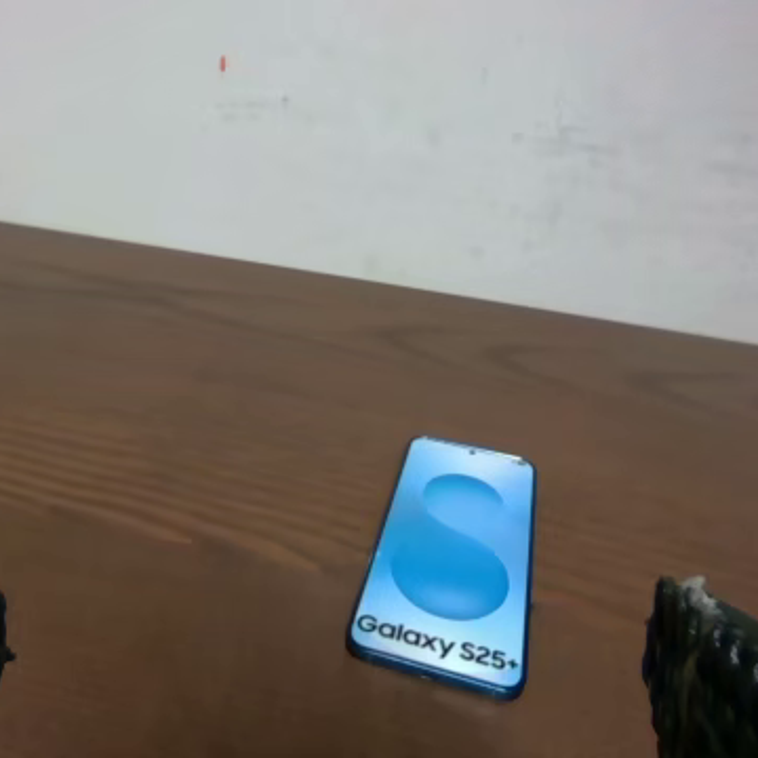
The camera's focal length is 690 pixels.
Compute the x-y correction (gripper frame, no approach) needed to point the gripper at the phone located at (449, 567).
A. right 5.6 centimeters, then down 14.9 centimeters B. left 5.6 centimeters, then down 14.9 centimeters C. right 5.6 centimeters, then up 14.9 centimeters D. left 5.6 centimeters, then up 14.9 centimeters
A. right 5.6 centimeters, then down 14.9 centimeters
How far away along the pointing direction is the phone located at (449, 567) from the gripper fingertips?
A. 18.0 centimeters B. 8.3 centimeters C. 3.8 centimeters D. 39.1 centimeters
A. 18.0 centimeters
